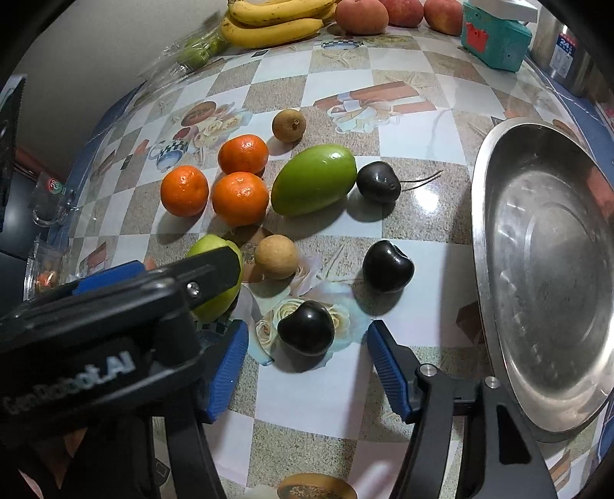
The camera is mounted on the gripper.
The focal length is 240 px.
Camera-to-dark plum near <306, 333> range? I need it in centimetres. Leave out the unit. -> 11.4
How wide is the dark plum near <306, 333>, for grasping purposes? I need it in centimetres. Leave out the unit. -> 2.7
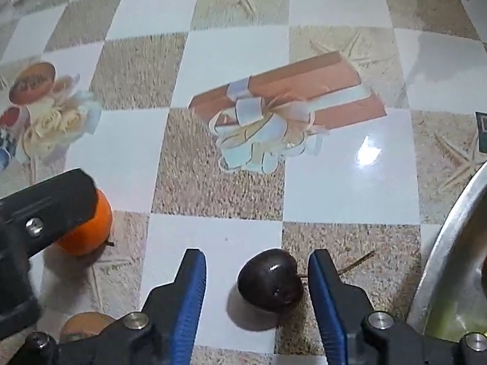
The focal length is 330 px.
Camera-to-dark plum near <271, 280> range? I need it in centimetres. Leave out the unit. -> 12.7
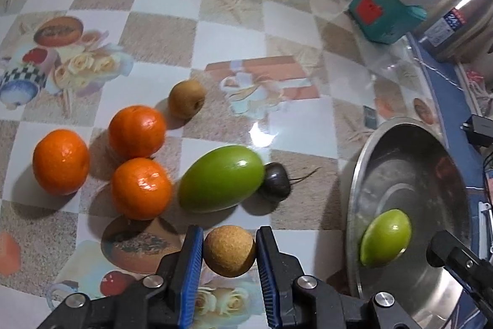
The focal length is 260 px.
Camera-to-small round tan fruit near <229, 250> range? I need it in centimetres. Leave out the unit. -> 10.7
